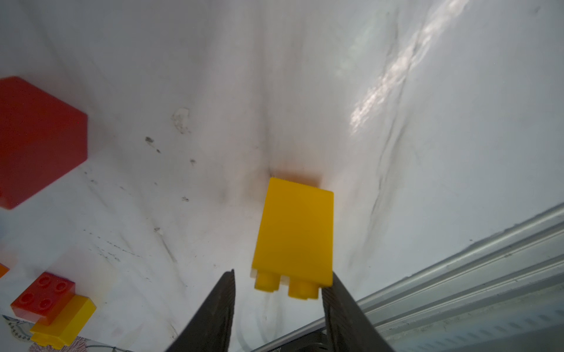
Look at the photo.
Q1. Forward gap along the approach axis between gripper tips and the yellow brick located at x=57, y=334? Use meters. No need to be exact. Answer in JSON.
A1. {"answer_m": 0.06}

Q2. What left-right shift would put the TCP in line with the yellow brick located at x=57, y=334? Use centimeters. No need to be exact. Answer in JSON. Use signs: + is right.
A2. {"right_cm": -25}

